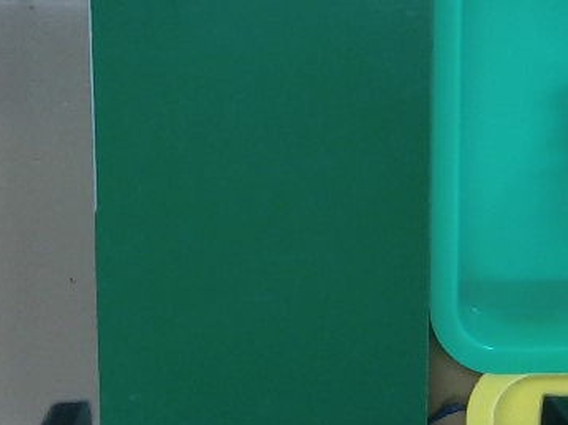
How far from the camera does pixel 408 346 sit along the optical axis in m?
0.34

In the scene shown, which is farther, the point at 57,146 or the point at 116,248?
the point at 57,146

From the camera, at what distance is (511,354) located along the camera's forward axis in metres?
0.39

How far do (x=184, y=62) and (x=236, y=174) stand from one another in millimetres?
54

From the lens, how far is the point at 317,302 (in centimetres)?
33.3

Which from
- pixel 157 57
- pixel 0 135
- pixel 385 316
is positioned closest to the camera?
pixel 157 57

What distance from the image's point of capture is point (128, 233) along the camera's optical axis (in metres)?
0.32

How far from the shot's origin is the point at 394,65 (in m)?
0.32

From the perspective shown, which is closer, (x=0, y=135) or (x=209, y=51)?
(x=209, y=51)

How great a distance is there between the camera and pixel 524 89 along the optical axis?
391 mm

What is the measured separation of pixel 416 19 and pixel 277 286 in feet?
0.43

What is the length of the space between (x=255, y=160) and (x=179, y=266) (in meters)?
0.06

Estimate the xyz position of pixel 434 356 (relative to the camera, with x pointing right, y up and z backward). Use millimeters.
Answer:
(83, -79, -417)

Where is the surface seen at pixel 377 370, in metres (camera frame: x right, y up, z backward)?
(0.042, -0.071, -0.341)

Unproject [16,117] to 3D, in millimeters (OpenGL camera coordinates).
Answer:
(-142, 50, -383)

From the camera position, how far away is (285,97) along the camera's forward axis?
315 mm

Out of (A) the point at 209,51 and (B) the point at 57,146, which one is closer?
(A) the point at 209,51

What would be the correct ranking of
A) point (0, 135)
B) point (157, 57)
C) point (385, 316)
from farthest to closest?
point (0, 135) → point (385, 316) → point (157, 57)

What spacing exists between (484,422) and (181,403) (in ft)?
0.54

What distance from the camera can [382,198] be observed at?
0.33 m

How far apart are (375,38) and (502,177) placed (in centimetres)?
12.9

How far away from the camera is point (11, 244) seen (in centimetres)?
39.5

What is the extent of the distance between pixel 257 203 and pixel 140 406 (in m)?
0.11
